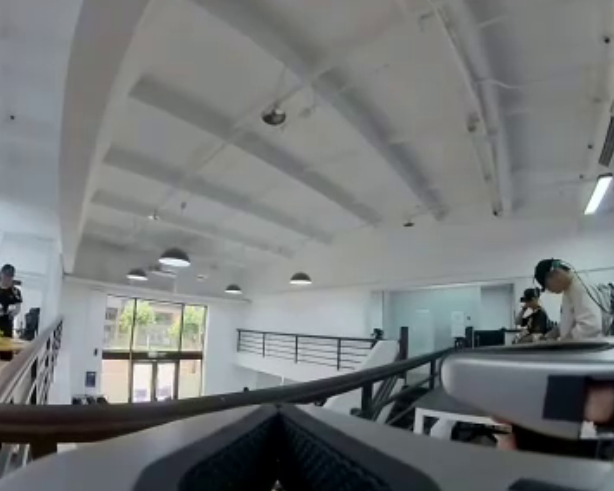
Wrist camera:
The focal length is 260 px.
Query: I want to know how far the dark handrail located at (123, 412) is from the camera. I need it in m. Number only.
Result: 0.43
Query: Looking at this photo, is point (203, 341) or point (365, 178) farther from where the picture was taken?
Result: point (203, 341)
